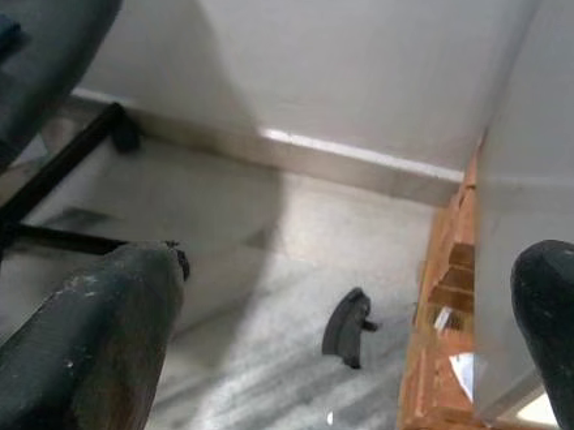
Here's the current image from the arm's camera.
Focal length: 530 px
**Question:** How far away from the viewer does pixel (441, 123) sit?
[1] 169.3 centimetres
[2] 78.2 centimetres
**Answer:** 2

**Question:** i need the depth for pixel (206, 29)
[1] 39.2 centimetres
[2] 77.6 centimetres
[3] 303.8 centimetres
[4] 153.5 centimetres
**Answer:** 2

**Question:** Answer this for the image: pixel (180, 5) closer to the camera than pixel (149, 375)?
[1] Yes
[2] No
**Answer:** 2

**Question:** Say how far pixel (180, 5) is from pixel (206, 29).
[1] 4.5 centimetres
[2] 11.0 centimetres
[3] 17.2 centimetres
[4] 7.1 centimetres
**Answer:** 1

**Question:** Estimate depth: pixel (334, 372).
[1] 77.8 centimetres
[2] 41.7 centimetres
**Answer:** 1

